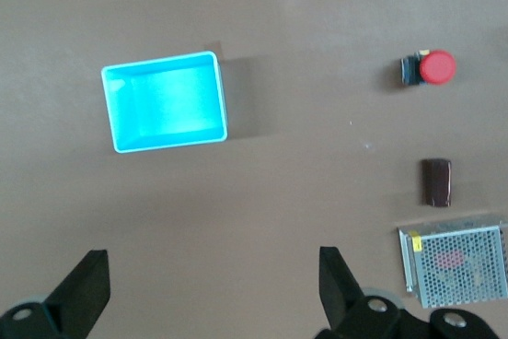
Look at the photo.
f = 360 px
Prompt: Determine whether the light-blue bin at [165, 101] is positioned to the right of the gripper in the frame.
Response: Nope.

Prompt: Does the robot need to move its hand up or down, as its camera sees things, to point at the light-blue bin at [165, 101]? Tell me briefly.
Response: Head up to aim at the light-blue bin at [165, 101].

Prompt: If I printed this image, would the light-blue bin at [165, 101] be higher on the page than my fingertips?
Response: Yep.

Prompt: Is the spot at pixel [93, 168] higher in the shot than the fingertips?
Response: Yep.

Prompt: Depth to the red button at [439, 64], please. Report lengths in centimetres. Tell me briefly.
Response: 40.2 centimeters from the camera.

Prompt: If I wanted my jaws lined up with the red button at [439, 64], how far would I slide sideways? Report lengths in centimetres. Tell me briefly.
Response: Best guess: 23.8 centimeters right.

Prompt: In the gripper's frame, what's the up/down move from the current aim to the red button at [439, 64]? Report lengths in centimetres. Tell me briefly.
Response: Looks like 10.6 centimeters up.

